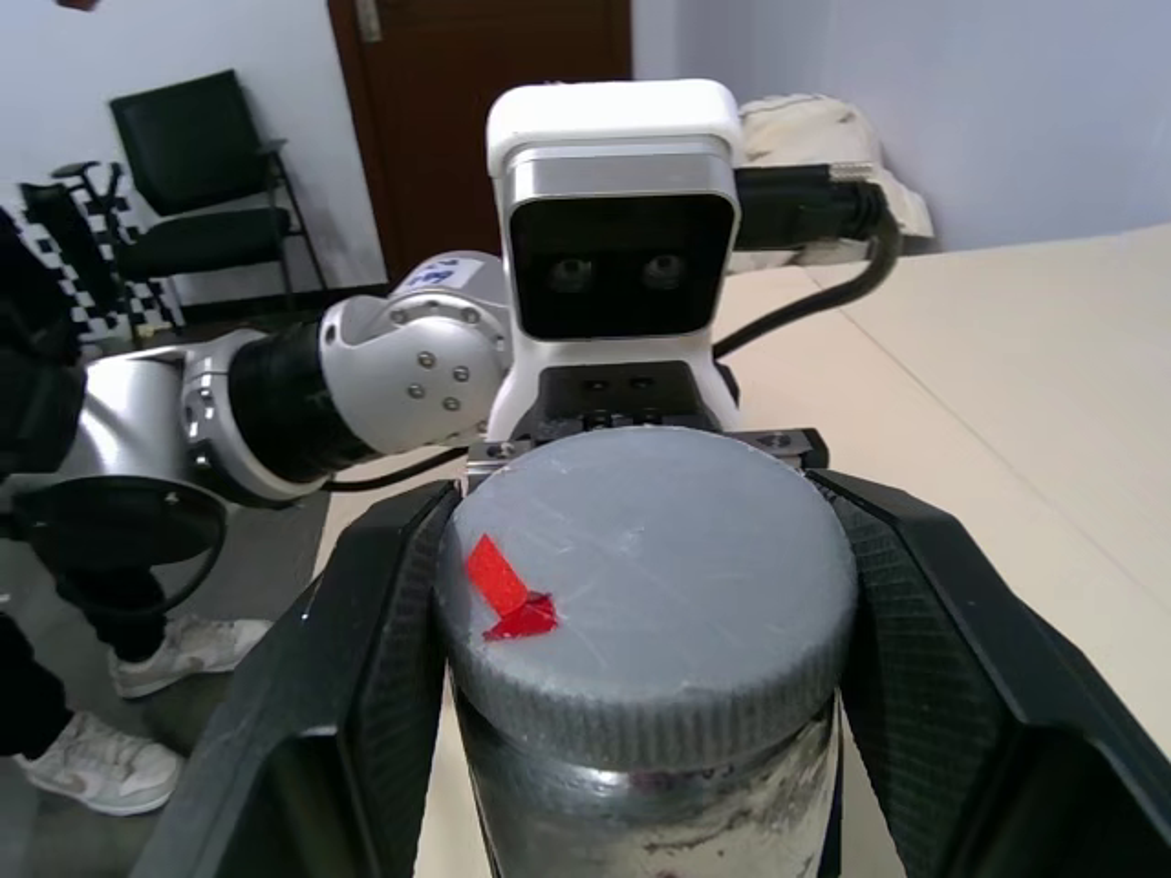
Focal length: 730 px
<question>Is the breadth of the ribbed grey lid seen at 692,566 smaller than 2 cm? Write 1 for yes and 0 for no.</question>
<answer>0</answer>
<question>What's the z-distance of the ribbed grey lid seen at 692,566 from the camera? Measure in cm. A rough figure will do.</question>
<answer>Maybe 7 cm.</answer>
